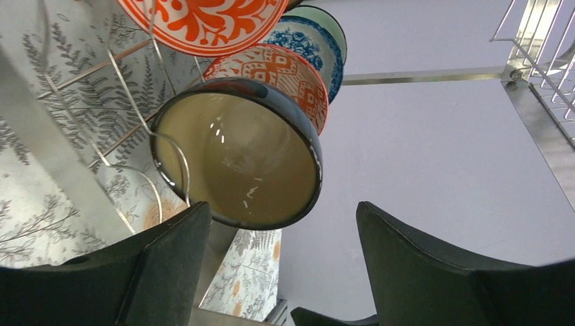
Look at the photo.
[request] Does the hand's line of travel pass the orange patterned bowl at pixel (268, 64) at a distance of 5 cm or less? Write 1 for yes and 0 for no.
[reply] 1
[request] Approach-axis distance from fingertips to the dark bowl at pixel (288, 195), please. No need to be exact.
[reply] 4 cm.
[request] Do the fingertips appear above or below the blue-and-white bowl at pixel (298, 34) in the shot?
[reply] Below.
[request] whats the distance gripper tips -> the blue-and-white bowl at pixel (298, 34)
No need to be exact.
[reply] 25 cm.
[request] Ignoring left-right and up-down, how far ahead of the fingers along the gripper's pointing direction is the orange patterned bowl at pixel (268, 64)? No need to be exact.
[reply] 17 cm.
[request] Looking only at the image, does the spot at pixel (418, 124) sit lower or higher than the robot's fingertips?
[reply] Higher.
